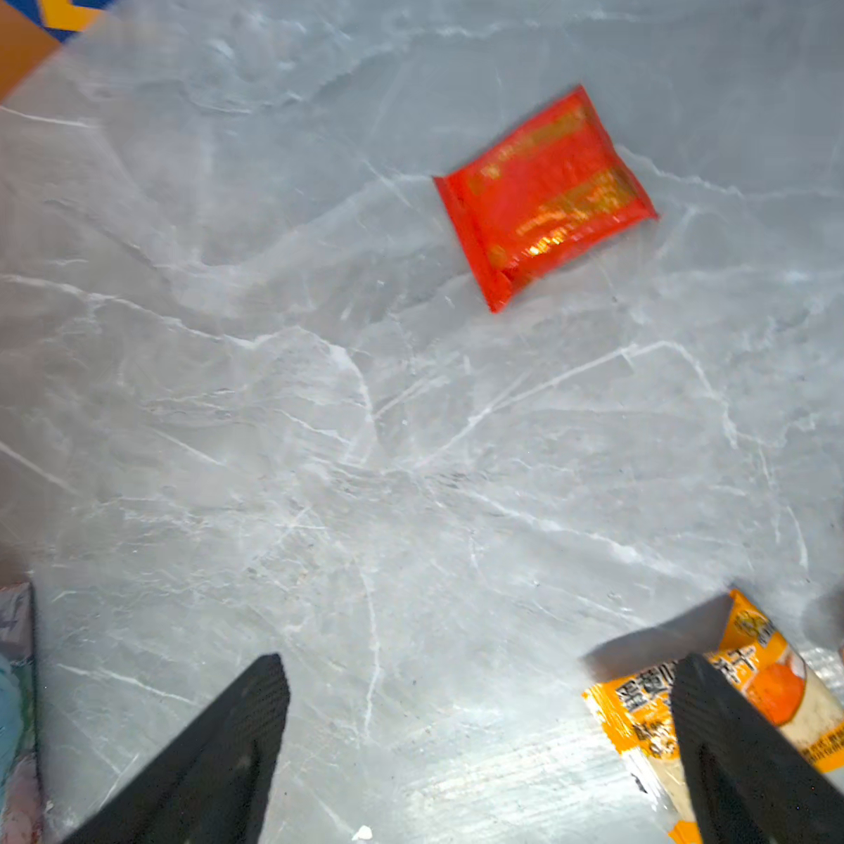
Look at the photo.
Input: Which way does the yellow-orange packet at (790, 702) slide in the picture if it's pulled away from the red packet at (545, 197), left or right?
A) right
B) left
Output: A
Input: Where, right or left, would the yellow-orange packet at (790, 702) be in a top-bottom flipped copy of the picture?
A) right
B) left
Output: A
